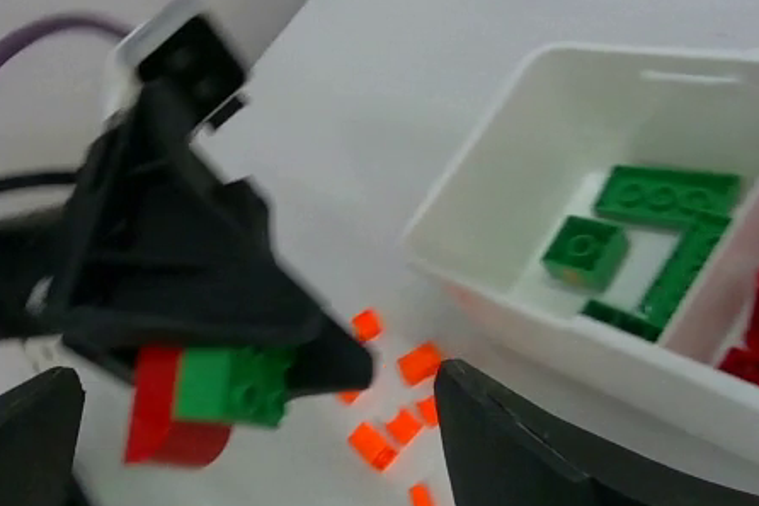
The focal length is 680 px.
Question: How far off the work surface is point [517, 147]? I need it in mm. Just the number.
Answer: 64

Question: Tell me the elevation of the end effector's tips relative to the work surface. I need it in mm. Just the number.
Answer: 228

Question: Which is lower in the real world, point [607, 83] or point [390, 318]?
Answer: point [390, 318]

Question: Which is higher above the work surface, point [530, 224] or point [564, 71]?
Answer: point [564, 71]

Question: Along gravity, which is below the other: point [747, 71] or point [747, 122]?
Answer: point [747, 122]

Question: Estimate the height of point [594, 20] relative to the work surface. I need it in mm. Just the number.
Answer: 0

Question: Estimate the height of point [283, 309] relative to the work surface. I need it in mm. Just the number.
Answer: 205

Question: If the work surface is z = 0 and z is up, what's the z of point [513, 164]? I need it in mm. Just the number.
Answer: 60

